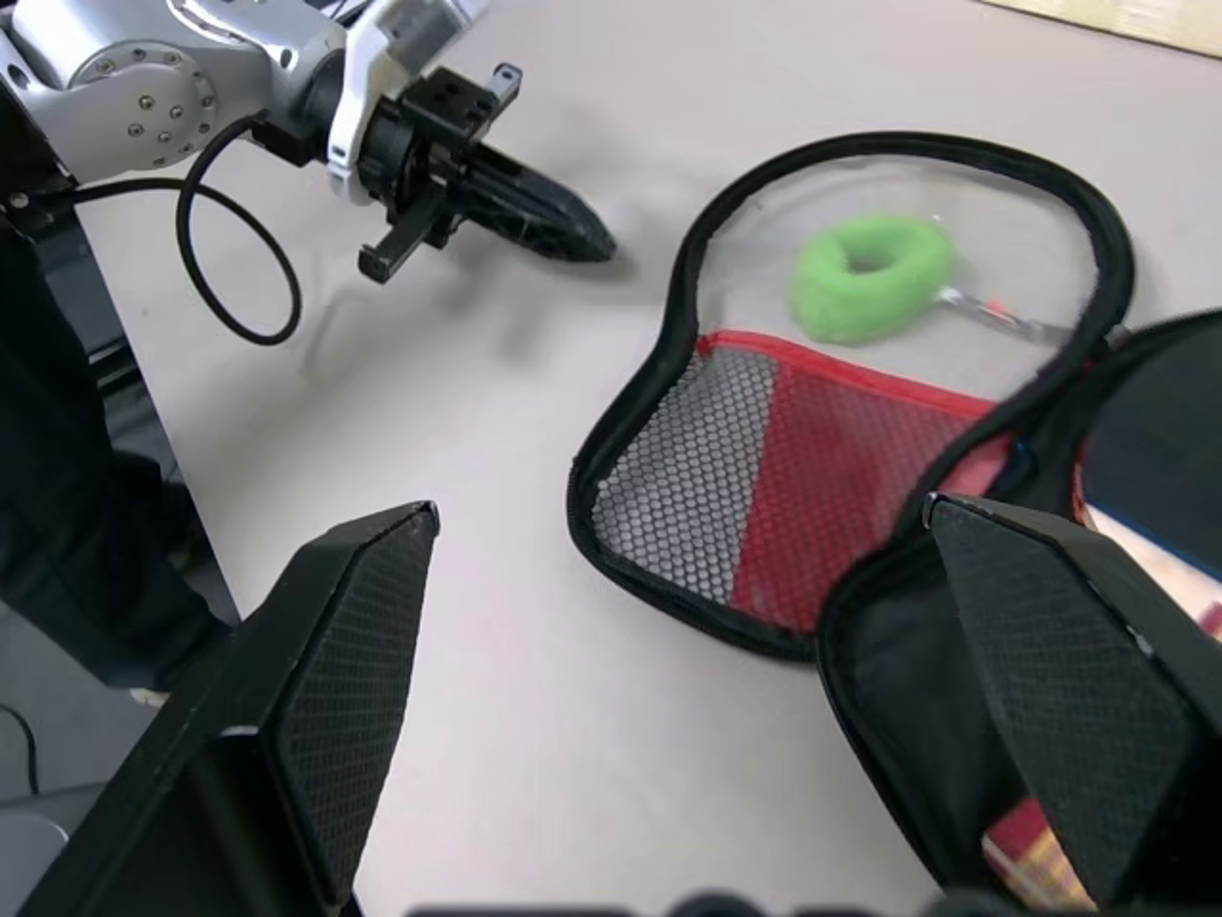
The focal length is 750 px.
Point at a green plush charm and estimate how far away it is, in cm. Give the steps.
Position in the image: (867, 277)
Endpoints: (793, 279), (949, 279)
Span in pixels = 949 - 793 = 156 px
Real span ≈ 6.5 cm
Distance = focal length * real span / span in pixels = 750 * 6.5 / 156 = 31.2 cm
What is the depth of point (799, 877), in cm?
20.1
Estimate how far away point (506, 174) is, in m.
0.336
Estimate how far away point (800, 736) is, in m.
0.223
